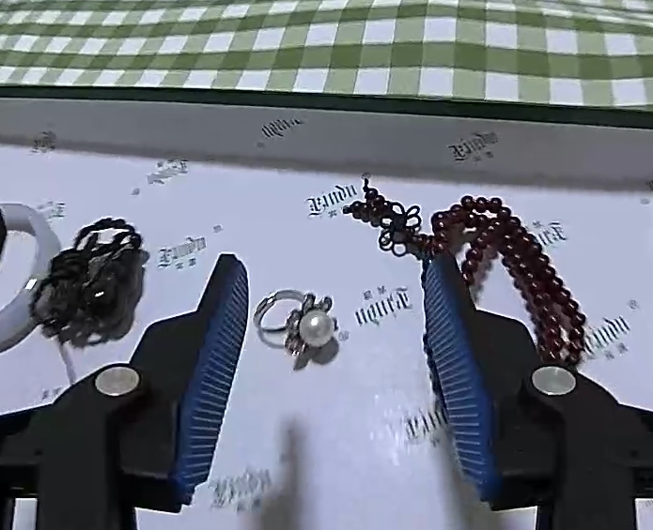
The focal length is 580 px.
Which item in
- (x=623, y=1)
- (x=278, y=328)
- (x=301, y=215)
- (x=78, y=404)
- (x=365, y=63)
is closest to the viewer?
(x=78, y=404)

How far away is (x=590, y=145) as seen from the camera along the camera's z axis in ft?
0.604

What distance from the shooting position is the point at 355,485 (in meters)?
0.159

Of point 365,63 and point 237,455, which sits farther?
point 365,63

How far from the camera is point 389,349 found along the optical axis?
18.0 cm

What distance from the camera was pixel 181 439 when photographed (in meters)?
0.076

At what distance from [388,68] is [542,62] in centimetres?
7.0

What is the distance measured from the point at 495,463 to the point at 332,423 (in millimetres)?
107

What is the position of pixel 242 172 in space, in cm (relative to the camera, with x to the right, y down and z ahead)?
(-3.3, -3.7, 22.8)

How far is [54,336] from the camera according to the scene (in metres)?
0.199

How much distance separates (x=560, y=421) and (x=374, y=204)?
0.144 metres

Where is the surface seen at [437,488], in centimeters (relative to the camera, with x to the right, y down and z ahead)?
(3.0, 6.5, 15.5)

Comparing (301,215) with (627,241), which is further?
(301,215)

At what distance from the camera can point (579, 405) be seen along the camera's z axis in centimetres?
7.2

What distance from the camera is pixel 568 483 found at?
0.060 meters

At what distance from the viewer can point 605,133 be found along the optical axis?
0.587 ft

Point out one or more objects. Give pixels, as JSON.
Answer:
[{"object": "dark red bead necklace", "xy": [517, 265]}, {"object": "dark tangled bead bracelet", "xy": [89, 280]}, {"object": "white bangle", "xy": [9, 322]}, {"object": "pearl ring", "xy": [305, 322]}]

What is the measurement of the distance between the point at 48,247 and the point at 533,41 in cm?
22.7
